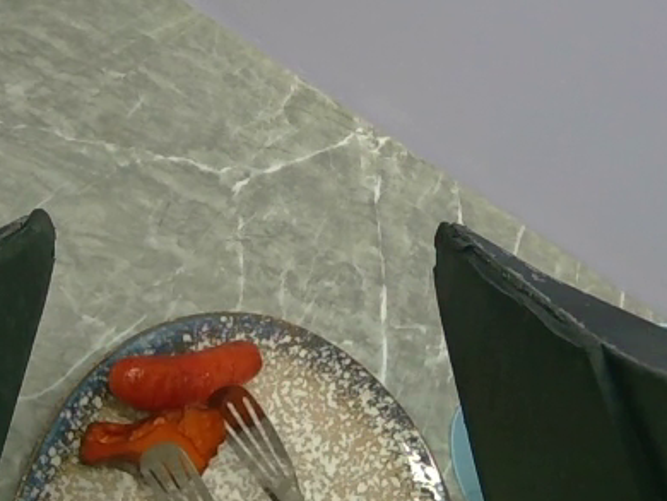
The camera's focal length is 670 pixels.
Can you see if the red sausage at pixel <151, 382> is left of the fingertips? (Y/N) Y
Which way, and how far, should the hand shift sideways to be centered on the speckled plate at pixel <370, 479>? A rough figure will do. right: 3 inches
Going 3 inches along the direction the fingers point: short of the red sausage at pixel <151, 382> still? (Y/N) N
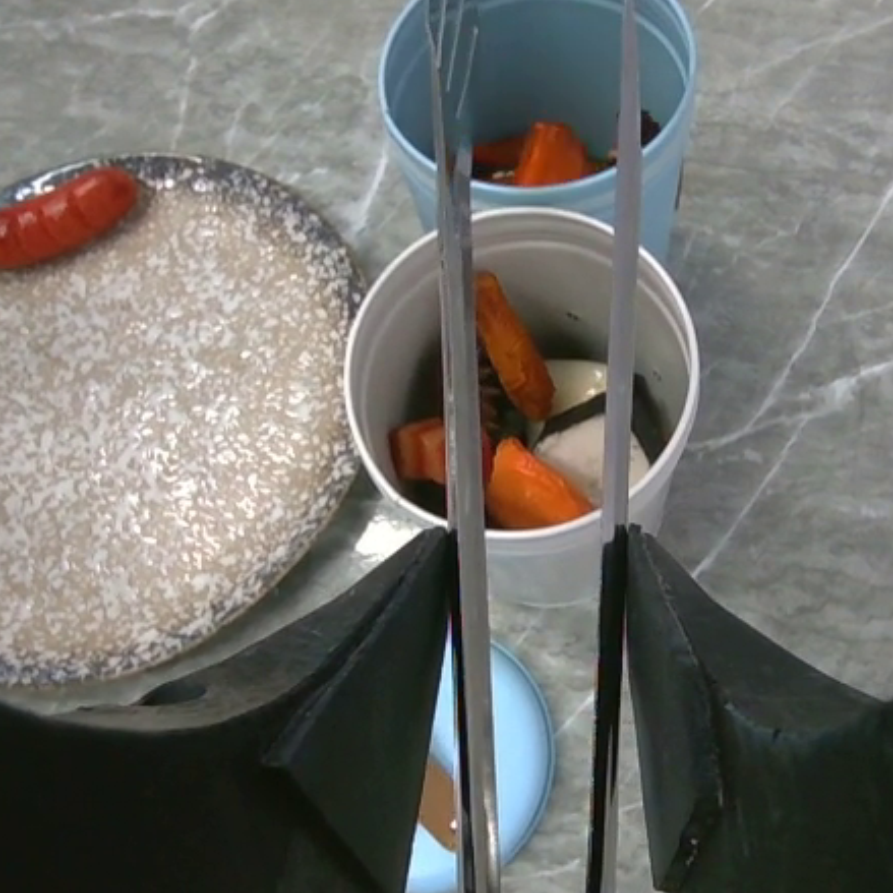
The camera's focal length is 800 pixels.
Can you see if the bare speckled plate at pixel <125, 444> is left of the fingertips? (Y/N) Y
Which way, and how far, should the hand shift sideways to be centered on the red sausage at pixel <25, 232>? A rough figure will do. left: 10 inches
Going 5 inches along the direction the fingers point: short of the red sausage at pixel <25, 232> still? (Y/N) Y
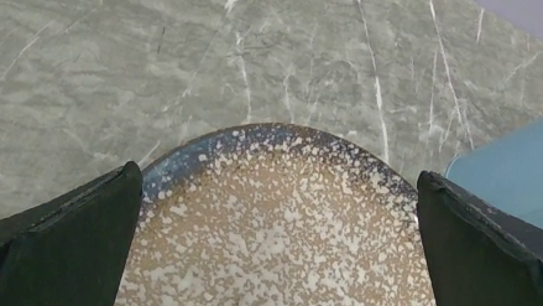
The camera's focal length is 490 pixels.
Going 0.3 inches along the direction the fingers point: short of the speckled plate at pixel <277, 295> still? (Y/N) Y
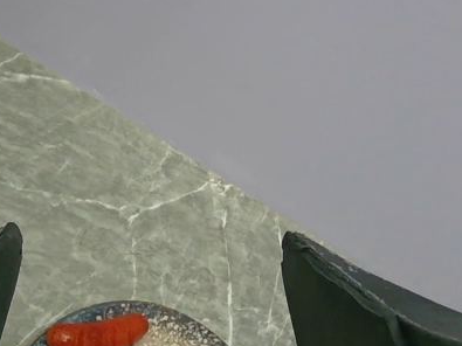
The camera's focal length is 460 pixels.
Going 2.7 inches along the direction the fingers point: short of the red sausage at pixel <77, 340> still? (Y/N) N
